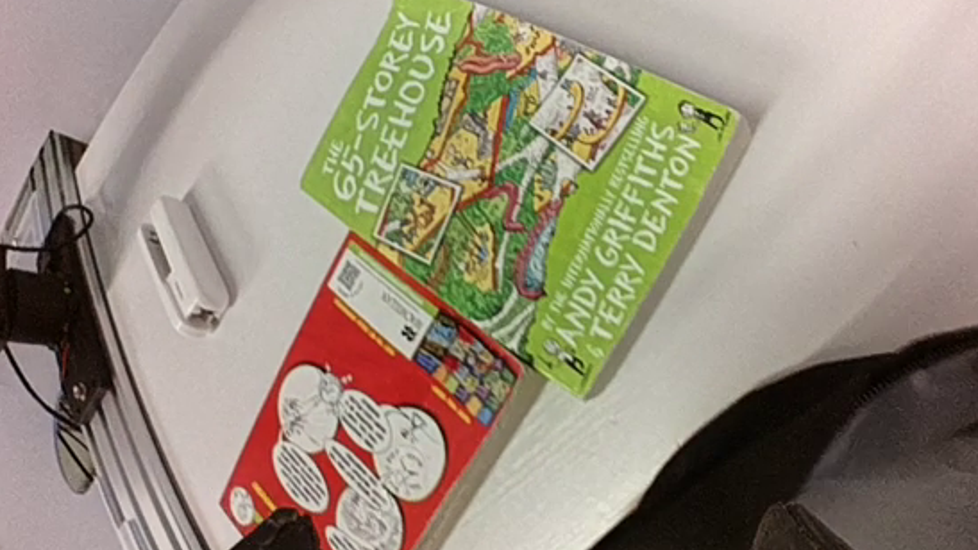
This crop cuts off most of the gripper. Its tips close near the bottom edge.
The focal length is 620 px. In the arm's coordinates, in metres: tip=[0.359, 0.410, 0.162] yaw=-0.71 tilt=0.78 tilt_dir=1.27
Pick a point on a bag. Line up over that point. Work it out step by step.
Bag: at (903, 463)
Spot straight below the gripper: (690, 440)
Error right in the picture ~ 0.084 m
Error up in the picture ~ -0.011 m
Picture right, in the arm's axes = (cos(yaw), sin(yaw)) = (cos(-0.71), sin(-0.71)) = (0.758, -0.652)
Picture up, in the arm's axes = (-sin(yaw), cos(yaw)) = (0.652, 0.758)
Move = error right * picture right + error up * picture up = 0.084 * (0.758, -0.652) + (-0.011) * (0.652, 0.758) = (0.057, -0.063) m
New position = tip + move = (0.359, 0.410) + (0.057, -0.063) = (0.416, 0.347) m
Distance to move = sqrt(0.057**2 + (-0.063)**2) = 0.085 m
Already lined up (within 0.02 m)? 0.085 >= 0.02, so no
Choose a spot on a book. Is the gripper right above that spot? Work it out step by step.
Book: at (539, 177)
Spot straight below the gripper: (690, 440)
Error right in the picture ~ -0.057 m
Error up in the picture ~ 0.113 m
Picture right, in the arm's axes = (cos(yaw), sin(yaw)) = (cos(-0.71), sin(-0.71)) = (0.758, -0.652)
Picture up, in the arm's axes = (-sin(yaw), cos(yaw)) = (0.652, 0.758)
Move = error right * picture right + error up * picture up = -0.057 * (0.758, -0.652) + 0.113 * (0.652, 0.758) = (0.030, 0.123) m
New position = tip + move = (0.359, 0.410) + (0.030, 0.123) = (0.389, 0.533) m
Distance to move = sqrt(0.030**2 + 0.123**2) = 0.127 m
Lined up (within 0.02 m)? 0.127 >= 0.02, so no
